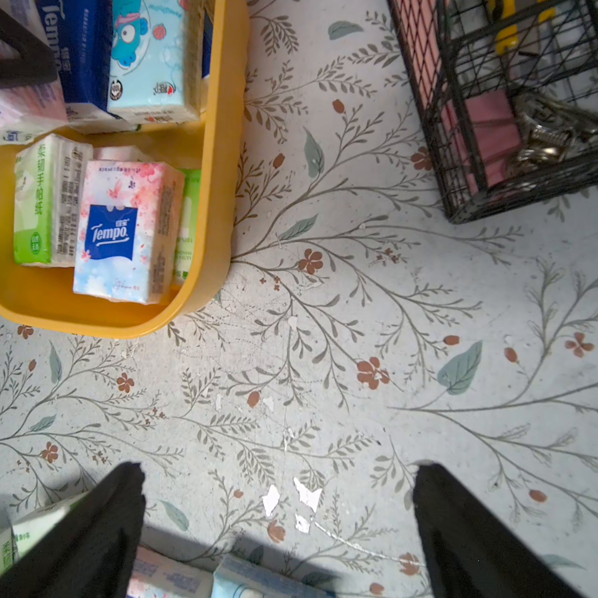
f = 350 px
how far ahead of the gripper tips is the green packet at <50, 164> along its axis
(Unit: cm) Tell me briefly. Looking down the gripper's axis, the fingertips are behind the green packet at <50, 164> by 15.2cm.
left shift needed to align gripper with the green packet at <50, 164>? Yes
